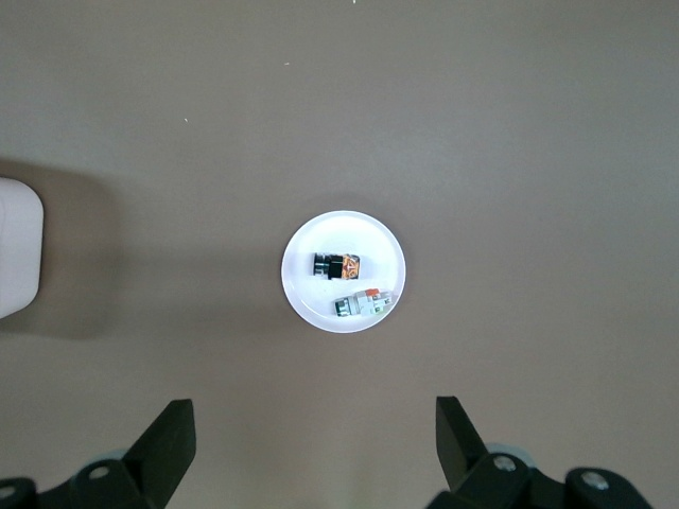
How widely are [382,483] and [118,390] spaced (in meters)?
0.455

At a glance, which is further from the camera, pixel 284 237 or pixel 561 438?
pixel 561 438

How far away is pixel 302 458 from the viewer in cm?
67.0

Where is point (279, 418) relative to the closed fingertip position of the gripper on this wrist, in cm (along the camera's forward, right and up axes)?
(49.6, -9.0, -20.2)

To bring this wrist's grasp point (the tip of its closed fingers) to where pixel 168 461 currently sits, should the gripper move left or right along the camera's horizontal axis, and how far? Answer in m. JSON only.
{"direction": "left", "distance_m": 0.043}

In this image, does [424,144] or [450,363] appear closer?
[424,144]

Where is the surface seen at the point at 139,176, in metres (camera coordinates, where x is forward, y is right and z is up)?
(0.606, -0.301, 0.118)

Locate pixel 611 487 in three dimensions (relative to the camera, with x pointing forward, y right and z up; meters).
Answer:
(0.092, 0.061, -0.052)

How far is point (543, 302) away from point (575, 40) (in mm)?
391

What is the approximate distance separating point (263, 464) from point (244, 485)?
4.9 centimetres

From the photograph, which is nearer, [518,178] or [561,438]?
[518,178]

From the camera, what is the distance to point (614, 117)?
1.989 ft

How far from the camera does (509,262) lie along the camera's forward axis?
63.2 cm

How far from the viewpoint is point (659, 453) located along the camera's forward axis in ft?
2.227

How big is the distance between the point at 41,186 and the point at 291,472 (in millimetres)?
590

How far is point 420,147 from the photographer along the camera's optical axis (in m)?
0.608

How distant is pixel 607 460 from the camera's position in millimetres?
679

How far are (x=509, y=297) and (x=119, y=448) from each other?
2.204 ft

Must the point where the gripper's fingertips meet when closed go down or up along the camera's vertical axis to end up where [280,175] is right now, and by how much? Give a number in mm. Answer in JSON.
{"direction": "up", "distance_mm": 180}

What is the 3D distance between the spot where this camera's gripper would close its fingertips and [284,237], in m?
0.473

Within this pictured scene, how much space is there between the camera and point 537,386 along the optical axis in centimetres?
66.0

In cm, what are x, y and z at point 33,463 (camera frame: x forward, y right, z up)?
(66.2, -50.1, -33.8)

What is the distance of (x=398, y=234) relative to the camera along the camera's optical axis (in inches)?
24.57

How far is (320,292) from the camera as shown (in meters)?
0.628

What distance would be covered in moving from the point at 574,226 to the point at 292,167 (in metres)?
0.440
